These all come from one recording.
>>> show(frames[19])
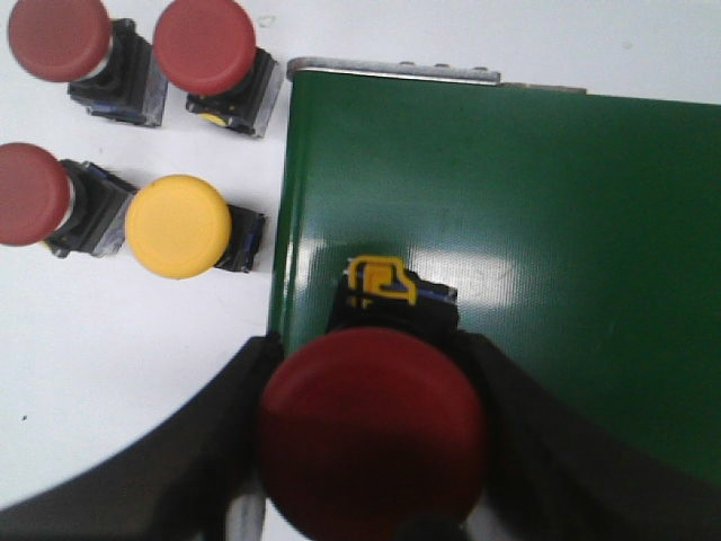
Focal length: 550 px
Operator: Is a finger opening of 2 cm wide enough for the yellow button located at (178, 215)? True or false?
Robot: False
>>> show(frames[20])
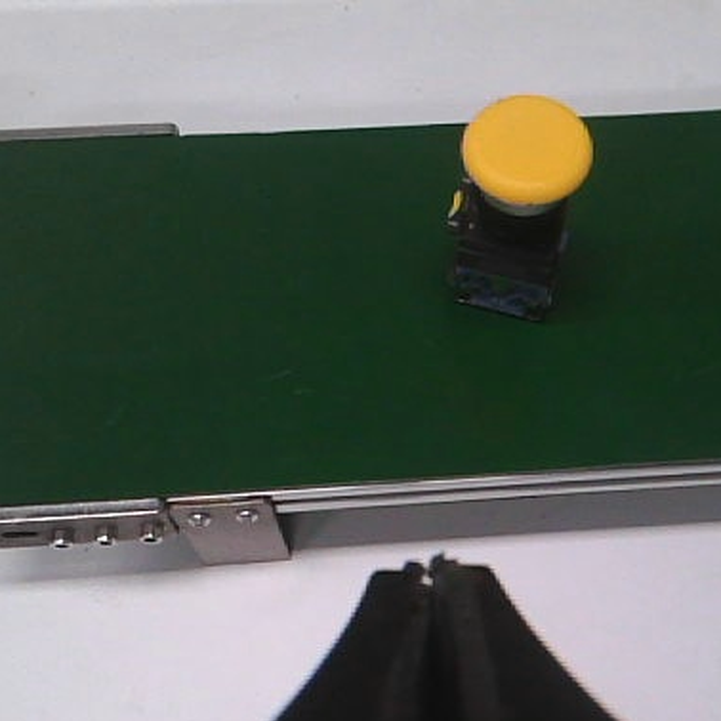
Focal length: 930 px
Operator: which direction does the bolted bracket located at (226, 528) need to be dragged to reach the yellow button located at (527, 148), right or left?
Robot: Right
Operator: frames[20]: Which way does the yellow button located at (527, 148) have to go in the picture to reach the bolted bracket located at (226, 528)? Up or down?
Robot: Down
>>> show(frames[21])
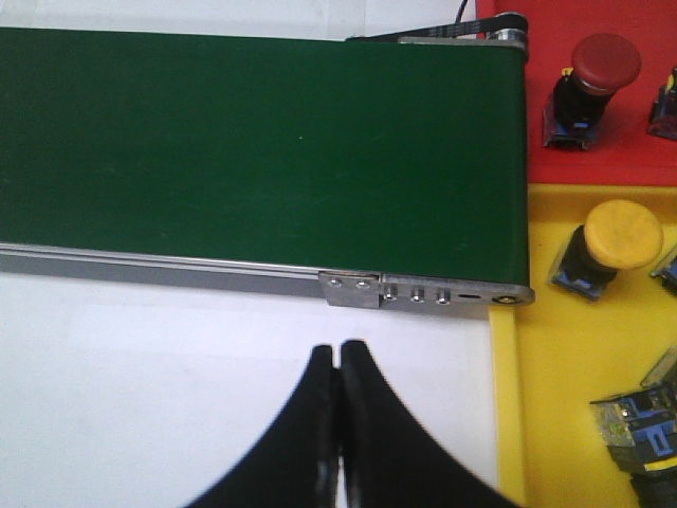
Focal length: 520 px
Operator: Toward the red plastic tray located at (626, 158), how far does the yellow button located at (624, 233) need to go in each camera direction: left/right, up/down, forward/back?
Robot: Right by 5.4 cm, up by 5.3 cm, forward by 9.5 cm
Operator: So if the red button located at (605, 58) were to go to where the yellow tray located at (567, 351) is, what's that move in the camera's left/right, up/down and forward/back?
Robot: Left by 1.2 cm, down by 17.2 cm, forward by 2.2 cm
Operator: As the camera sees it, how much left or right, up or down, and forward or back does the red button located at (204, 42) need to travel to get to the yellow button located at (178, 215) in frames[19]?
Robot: Left by 0.9 cm, down by 6.4 cm, back by 0.3 cm
